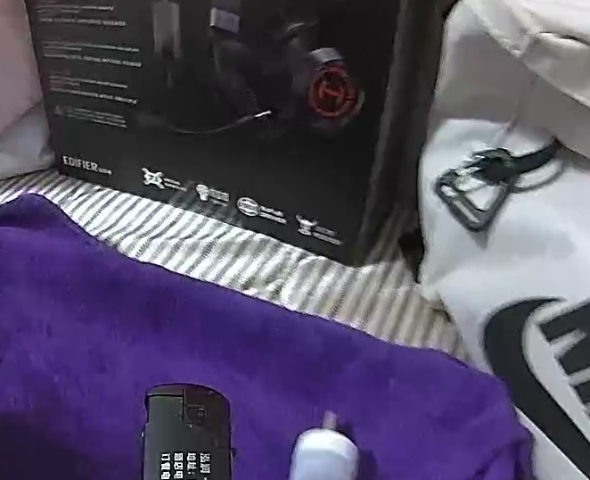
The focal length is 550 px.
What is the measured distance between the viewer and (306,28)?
236 mm

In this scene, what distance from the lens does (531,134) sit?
218 mm

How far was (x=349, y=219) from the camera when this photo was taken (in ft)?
0.949

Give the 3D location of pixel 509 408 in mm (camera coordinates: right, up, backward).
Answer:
(83, -57, -189)

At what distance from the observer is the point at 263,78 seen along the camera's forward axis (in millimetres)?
260

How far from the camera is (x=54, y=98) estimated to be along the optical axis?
312 mm

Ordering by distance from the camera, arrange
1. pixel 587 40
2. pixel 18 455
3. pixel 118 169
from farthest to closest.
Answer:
pixel 118 169, pixel 18 455, pixel 587 40

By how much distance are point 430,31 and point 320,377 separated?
0.538 ft

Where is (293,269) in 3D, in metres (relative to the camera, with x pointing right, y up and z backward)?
(-0.001, -0.016, -0.299)

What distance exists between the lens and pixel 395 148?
0.890 feet

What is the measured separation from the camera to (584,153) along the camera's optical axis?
0.201 m

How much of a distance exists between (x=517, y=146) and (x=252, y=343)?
0.142m

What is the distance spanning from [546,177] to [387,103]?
7.8 cm

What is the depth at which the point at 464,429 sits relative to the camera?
191 mm

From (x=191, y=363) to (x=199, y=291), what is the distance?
0.032m

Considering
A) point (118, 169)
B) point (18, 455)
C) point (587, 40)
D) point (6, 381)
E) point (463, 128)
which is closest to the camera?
point (587, 40)

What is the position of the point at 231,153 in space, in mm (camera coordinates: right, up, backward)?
(-33, 47, -293)

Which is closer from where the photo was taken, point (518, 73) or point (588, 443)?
point (588, 443)

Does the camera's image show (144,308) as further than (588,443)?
Yes

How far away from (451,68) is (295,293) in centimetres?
13.8

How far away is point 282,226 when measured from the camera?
309 millimetres

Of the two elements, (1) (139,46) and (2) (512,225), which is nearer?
(2) (512,225)

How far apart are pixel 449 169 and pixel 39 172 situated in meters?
0.273
